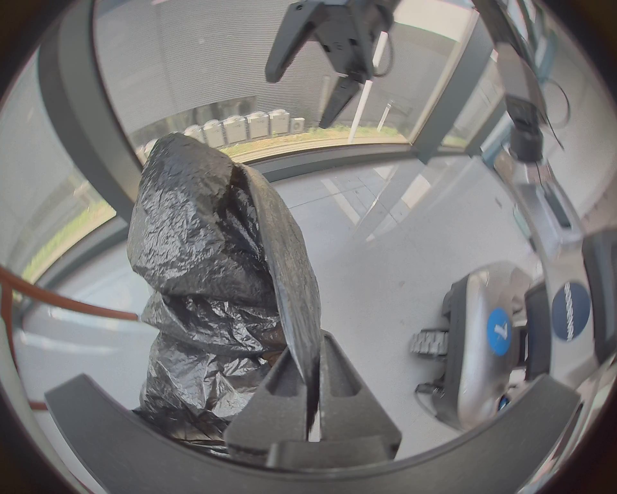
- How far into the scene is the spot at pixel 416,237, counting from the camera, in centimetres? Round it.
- 59 cm
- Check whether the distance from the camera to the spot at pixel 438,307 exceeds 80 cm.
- no
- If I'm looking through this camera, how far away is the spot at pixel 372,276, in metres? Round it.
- 0.49 m
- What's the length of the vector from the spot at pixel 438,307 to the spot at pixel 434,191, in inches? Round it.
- 26 in
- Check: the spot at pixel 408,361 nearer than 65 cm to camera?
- yes
